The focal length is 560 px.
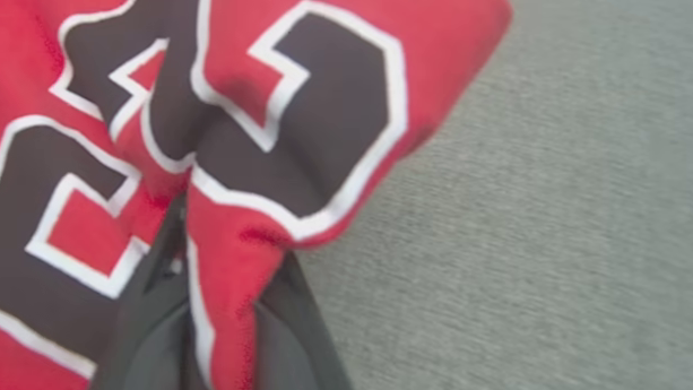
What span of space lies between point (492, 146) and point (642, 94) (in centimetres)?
5.5

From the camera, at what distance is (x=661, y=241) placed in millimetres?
164

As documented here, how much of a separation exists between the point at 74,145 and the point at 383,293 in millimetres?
82

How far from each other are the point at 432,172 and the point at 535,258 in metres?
0.033

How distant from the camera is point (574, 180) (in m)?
0.170

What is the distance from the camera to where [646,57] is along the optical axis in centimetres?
20.4

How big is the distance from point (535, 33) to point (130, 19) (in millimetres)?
138

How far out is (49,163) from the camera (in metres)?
0.113

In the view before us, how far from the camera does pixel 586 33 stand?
207mm

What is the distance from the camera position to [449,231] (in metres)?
0.156

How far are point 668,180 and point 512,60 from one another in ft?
0.181

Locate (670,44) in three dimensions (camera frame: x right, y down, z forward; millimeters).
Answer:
(105, -51, 210)

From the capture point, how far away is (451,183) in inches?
6.44

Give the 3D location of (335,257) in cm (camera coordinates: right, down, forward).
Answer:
(-0.4, 1.6, 14.7)

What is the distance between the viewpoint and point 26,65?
0.426 feet

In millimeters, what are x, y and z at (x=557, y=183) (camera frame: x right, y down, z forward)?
(55, -4, 169)

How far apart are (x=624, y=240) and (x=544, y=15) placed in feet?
0.287

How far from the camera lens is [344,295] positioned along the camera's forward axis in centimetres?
14.2
